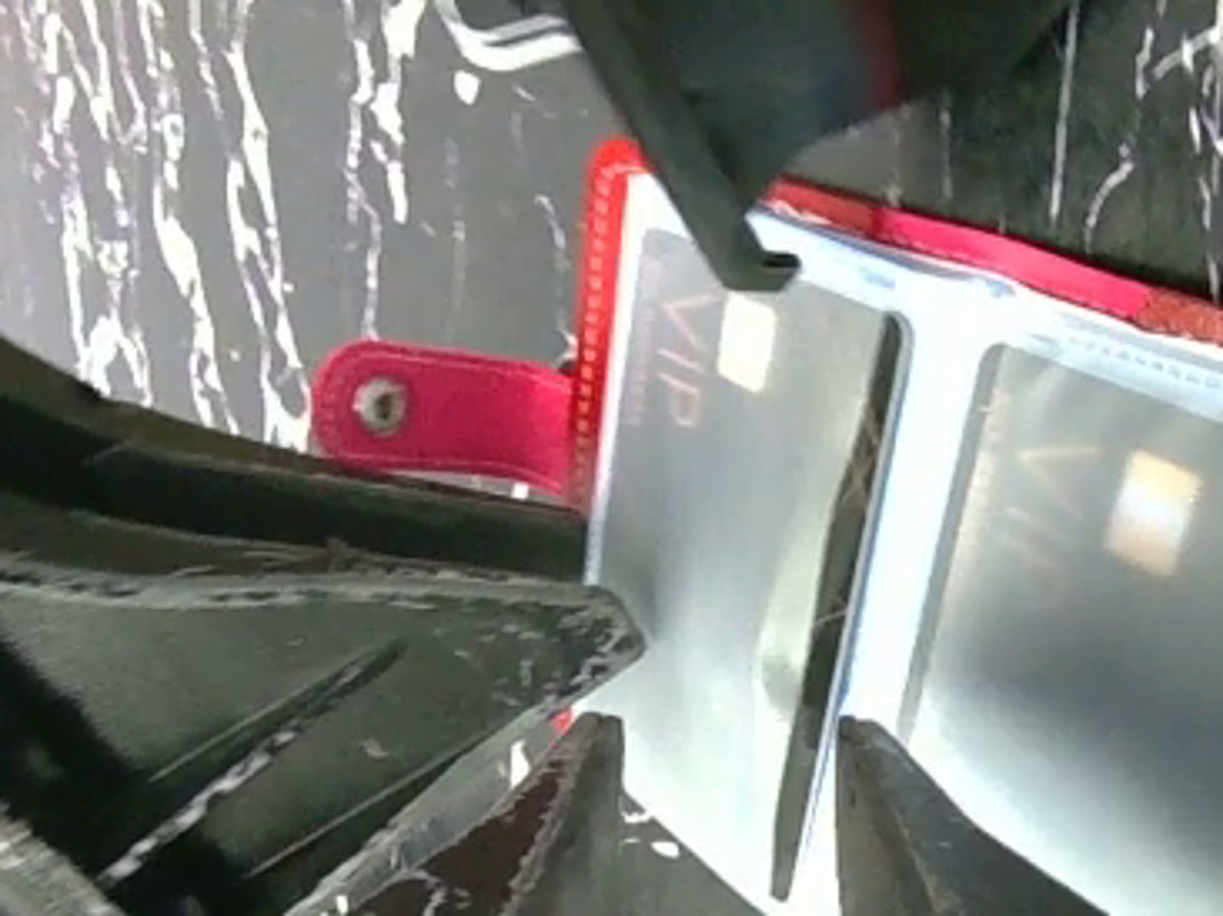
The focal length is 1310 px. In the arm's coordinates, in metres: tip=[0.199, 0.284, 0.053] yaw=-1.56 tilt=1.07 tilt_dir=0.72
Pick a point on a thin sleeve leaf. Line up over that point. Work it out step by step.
Thin sleeve leaf: at (720, 509)
Going straight down, the gripper lands at: (886, 723)
Offset right in the image ≈ -0.032 m
Offset up in the image ≈ 0.025 m
Image right, in the arm's axes = (cos(yaw), sin(yaw)) = (cos(-1.56), sin(-1.56)) = (0.011, -1.000)
Image up, in the arm's axes = (-sin(yaw), cos(yaw)) = (1.000, 0.011)
Move = offset right * image right + offset up * image up = -0.032 * (0.011, -1.000) + 0.025 * (1.000, 0.011) = (0.025, 0.032) m
New position = tip + move = (0.199, 0.284) + (0.025, 0.032) = (0.224, 0.316) m
Length of the move = sqrt(0.025^2 + 0.032^2) = 0.041 m
Lined up before the move (within 0.02 m)? 0.041 >= 0.02, so no
